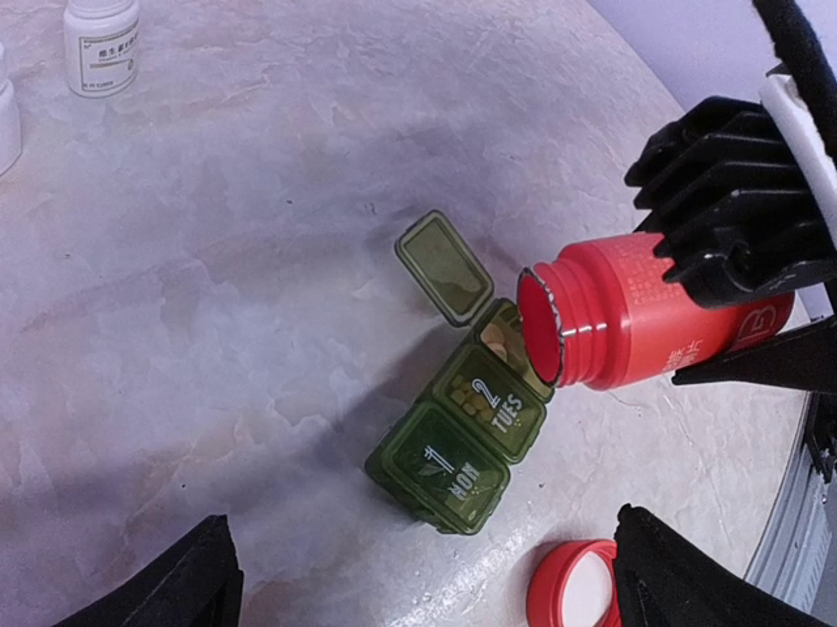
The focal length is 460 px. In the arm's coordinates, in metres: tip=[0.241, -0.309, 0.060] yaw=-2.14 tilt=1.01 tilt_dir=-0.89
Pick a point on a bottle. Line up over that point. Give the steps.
Bottle: at (100, 26)
Going straight down, the gripper lands at: (350, 540)
Error right in the image: about -0.131 m
Error up in the image: about 0.161 m
Image right, in the arm's axes = (cos(yaw), sin(yaw)) = (cos(-2.14), sin(-2.14)) = (-0.539, -0.842)
Image up, in the arm's axes = (-sin(yaw), cos(yaw)) = (0.842, -0.539)
Move = error right * image right + error up * image up = -0.131 * (-0.539, -0.842) + 0.161 * (0.842, -0.539) = (0.206, 0.024) m
Goal = tip + move = (0.241, -0.309) + (0.206, 0.024) = (0.447, -0.285) m
Distance to move = sqrt(0.206^2 + 0.024^2) = 0.207 m
Lined up to begin with (within 0.02 m)? 0.207 >= 0.02, so no
